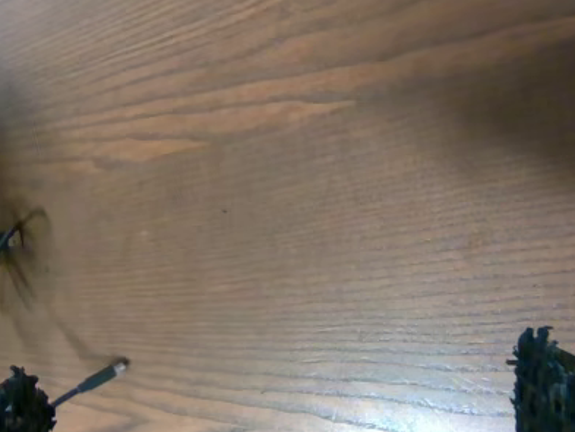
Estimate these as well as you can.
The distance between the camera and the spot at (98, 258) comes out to 14in.
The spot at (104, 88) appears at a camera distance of 14in.
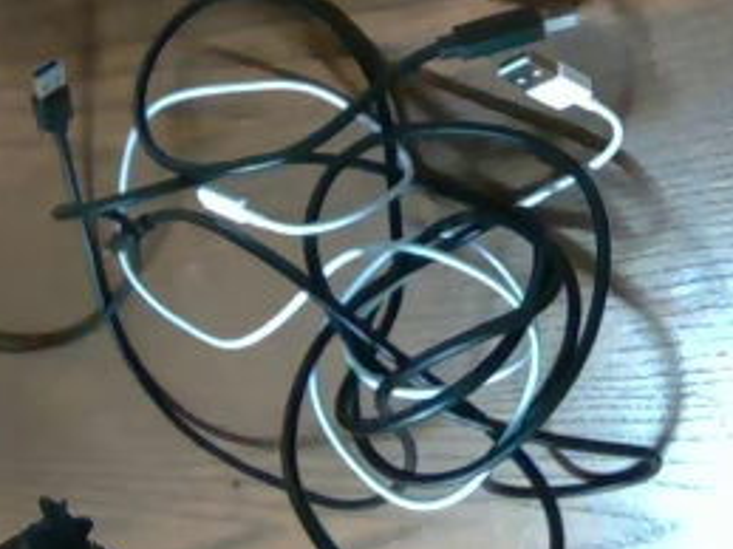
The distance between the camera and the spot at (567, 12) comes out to 11in.
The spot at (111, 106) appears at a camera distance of 16in.
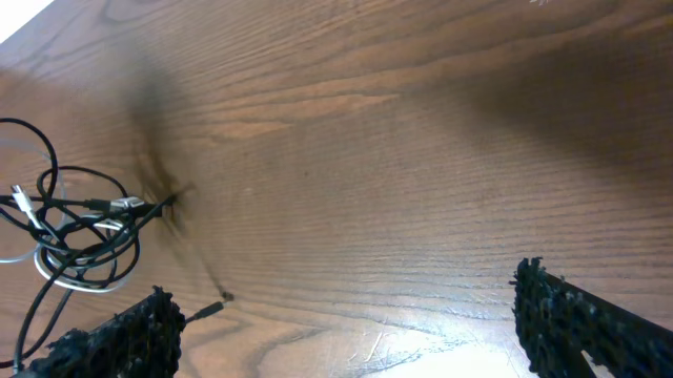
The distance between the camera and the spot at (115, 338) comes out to 3in.
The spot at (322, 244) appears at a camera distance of 11in.
